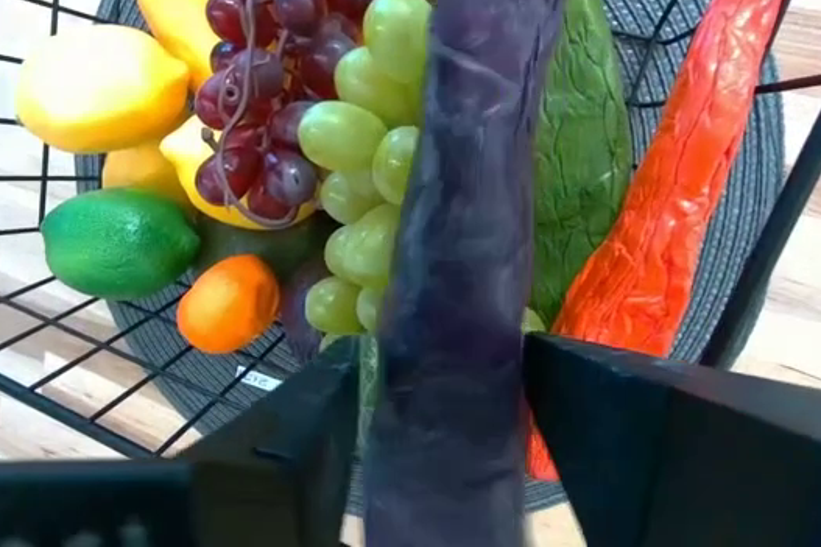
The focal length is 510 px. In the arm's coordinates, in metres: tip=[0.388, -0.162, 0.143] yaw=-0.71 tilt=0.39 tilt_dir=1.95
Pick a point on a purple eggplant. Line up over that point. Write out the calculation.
Purple eggplant: pixel (474, 220)
Spot straight below the gripper: (445, 353)
Offset right in the image ≈ 0.008 m
Offset up in the image ≈ 0.029 m
Image right, in the arm's axes = (cos(yaw), sin(yaw)) = (cos(-0.71), sin(-0.71)) = (0.758, -0.652)
Image up, in the arm's axes = (-sin(yaw), cos(yaw)) = (0.652, 0.758)
Move = offset right × image right + offset up × image up = 0.008 × (0.758, -0.652) + 0.029 × (0.652, 0.758) = (0.025, 0.017) m
New position = tip + move = (0.388, -0.162) + (0.025, 0.017) = (0.413, -0.145) m
Distance to move = √(0.025² + 0.017²) = 0.030 m
Lined up to begin with (within 0.02 m)? 0.030 ≥ 0.02, so no
